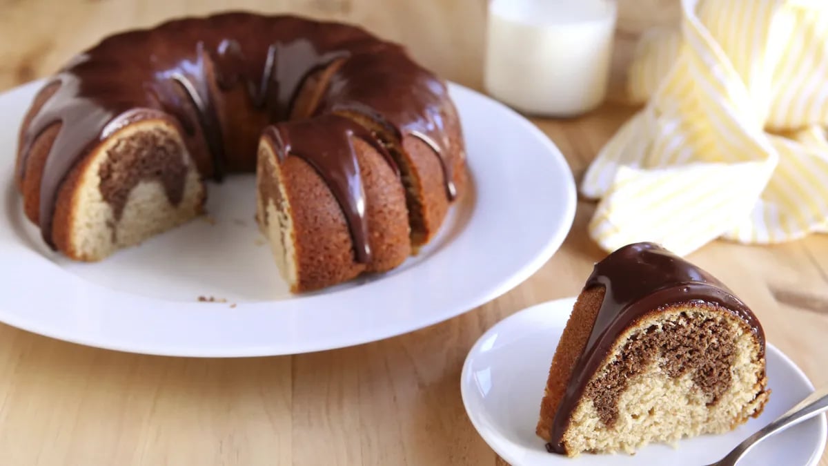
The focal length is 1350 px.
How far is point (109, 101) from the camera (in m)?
0.678
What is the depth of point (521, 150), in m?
0.734
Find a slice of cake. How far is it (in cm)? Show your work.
Location: (651, 357)
Edges: (537, 424), (749, 309)
Size in the image = √((749 - 537)² + (424 - 309)²) = 241 px
Real size ≈ 9.5 cm
Depth = focal length · real size / size in the image = 1350 · 9.5 / 241 = 53.2 cm
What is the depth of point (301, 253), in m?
0.638
